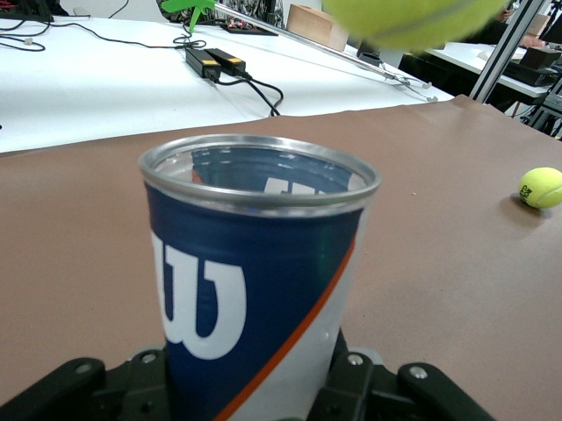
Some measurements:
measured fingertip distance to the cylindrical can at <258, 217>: 10 centimeters
